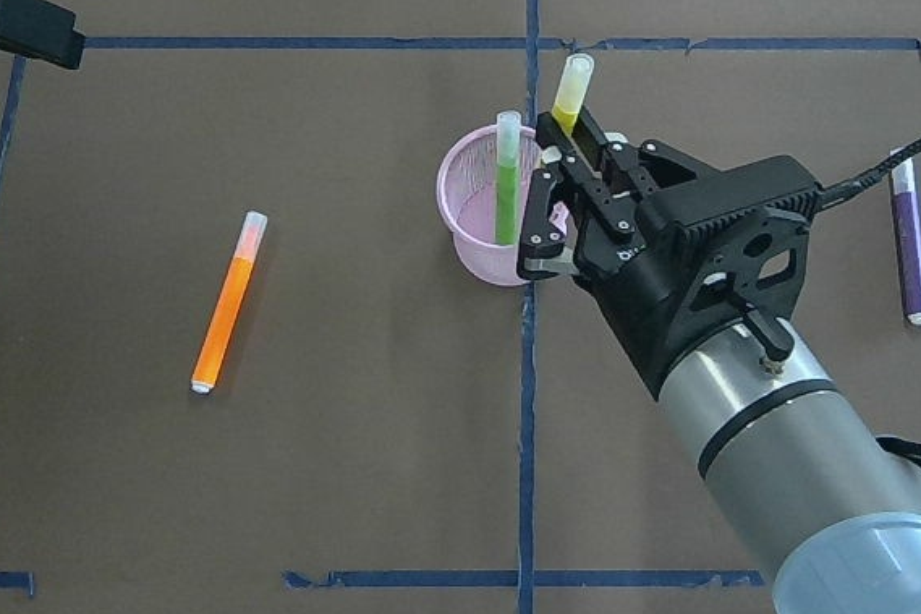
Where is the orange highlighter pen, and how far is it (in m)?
(254, 222), 0.835 m
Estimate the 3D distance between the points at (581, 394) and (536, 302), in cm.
7.5
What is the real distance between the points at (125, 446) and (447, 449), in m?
0.224
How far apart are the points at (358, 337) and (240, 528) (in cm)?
15.0
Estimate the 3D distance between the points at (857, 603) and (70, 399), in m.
0.578
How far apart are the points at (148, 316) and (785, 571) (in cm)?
53.0
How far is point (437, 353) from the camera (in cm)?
81.3
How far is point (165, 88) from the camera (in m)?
0.885
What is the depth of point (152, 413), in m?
0.791
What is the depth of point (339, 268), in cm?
83.0
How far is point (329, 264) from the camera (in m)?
0.831
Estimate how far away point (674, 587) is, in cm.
75.8
